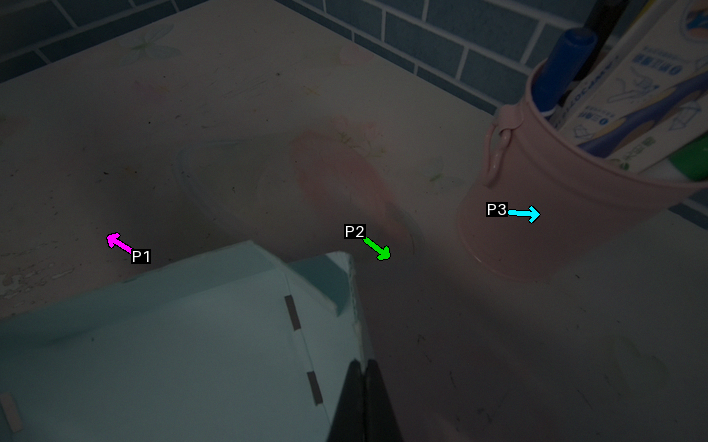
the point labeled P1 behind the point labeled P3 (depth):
8.4 cm.
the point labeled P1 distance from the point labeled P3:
34.5 cm.
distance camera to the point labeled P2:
21.8 cm.
